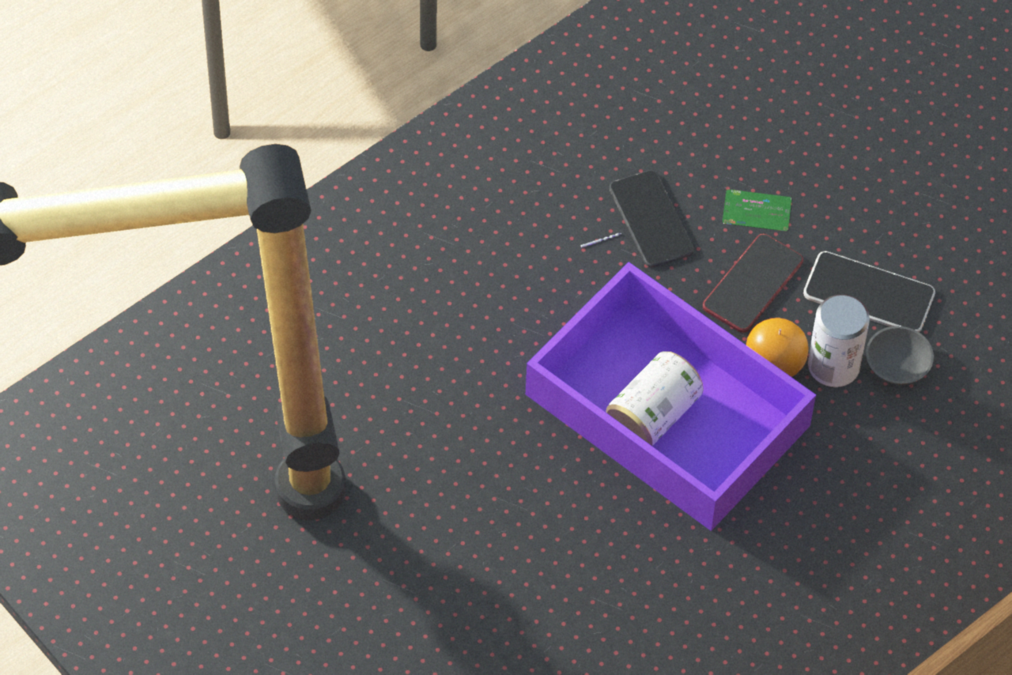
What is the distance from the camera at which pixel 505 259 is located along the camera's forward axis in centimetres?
446.3

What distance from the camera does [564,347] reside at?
4.339 meters

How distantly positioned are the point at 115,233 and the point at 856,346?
1.611 metres

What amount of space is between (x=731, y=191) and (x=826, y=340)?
12.88 inches

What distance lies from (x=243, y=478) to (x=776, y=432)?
66.3 centimetres

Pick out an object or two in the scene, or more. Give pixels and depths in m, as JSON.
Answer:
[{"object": "can", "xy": [838, 341], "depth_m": 4.272}, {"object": "phone", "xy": [651, 218], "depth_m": 4.491}]

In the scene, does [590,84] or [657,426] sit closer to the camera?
[657,426]

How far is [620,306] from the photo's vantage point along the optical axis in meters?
4.419

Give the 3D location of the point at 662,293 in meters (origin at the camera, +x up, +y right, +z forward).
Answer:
(0.055, 0.198, 4.350)

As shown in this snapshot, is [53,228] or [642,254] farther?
[642,254]

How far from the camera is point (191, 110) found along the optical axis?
5.624 m

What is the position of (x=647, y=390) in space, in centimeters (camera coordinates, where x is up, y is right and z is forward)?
(-6.6, 17.5, 427.1)

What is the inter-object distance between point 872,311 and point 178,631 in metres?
0.982

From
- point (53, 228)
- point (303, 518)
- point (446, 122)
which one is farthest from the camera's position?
point (446, 122)

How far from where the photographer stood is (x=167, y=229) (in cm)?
549.9

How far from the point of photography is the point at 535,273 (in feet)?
14.608

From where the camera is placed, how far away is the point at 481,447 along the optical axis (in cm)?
431.2

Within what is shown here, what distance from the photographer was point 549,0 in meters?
5.758
